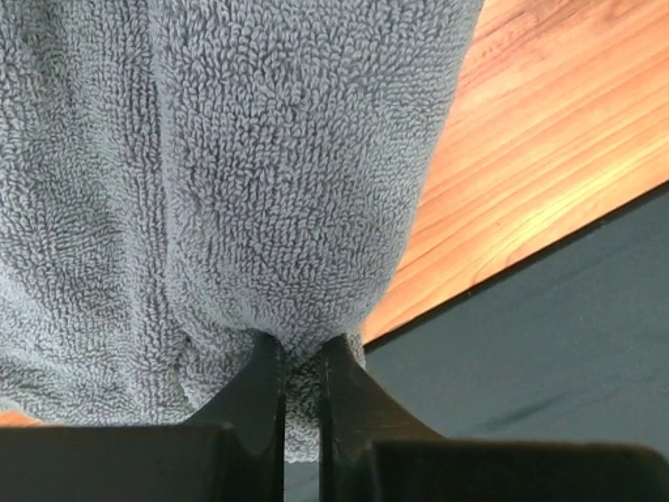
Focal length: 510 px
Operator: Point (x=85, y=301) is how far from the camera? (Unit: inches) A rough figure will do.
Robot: The depth is 5 in.
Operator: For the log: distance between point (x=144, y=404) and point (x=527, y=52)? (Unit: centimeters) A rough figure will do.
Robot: Approximately 14 cm.
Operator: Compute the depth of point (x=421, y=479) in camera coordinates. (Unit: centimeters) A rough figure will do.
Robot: Somewhere near 3 cm.
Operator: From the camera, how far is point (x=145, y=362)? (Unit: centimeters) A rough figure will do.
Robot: Maybe 14 cm.
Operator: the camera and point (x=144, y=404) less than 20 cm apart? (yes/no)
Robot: Yes.
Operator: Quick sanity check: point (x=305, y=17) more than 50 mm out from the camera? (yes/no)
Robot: Yes.
